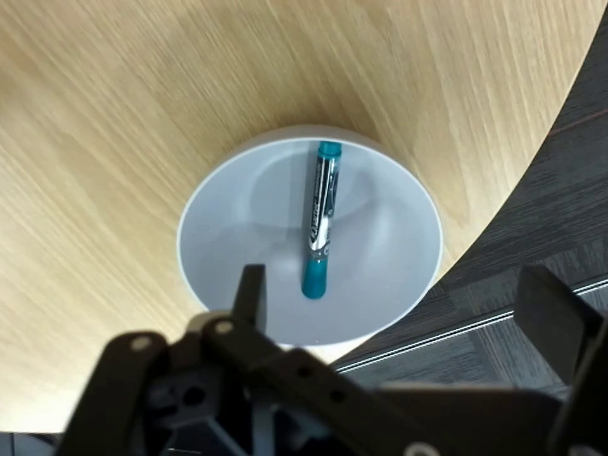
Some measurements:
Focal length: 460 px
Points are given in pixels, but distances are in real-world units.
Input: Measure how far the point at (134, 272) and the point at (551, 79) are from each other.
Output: About 339 mm
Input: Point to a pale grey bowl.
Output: (238, 221)
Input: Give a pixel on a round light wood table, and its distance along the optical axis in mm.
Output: (83, 189), 339 mm
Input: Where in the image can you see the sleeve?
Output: Sleeve not visible
